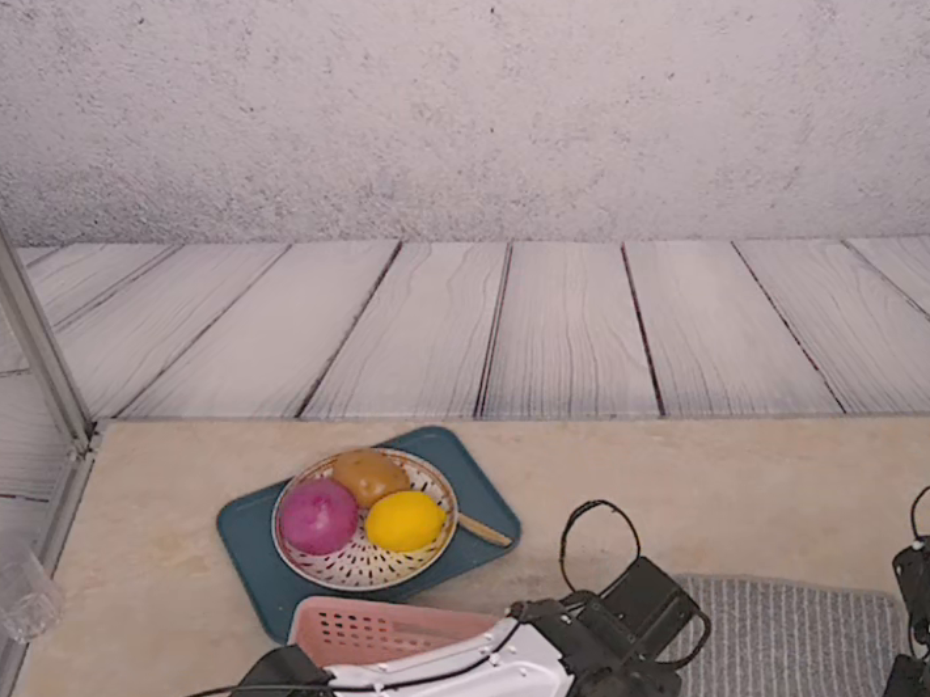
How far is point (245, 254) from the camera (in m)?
1.097
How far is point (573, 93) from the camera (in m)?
0.959
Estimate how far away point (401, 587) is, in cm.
104.2
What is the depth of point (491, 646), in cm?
63.3
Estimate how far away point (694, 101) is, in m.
0.963
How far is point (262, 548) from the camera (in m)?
1.088
